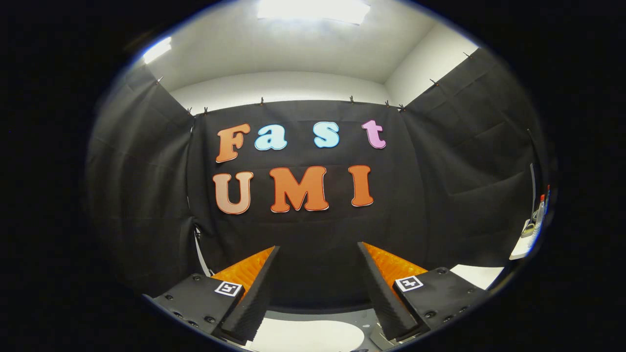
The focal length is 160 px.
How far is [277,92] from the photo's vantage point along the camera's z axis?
1.98m

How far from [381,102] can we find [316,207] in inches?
95.92

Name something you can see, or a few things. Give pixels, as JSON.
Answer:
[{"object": "white ledge", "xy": [521, 252]}]

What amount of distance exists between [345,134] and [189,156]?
1.34m

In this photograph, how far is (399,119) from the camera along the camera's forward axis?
1344mm

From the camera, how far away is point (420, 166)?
121.2 centimetres

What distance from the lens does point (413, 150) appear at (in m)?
1.25

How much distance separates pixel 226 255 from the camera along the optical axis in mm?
1045

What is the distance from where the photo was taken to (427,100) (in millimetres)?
1066

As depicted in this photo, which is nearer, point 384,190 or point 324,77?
point 384,190

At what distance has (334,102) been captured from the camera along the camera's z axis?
51.31 inches

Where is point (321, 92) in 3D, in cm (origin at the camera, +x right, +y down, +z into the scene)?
(3.8, -159.3, 211.4)

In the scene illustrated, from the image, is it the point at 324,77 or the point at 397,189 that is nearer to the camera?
the point at 397,189

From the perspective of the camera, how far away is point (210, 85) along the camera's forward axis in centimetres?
176.8

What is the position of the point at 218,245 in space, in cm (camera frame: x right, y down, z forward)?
(-82.9, 59.9, 103.9)

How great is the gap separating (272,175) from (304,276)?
887 millimetres

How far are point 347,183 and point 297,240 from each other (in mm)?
584
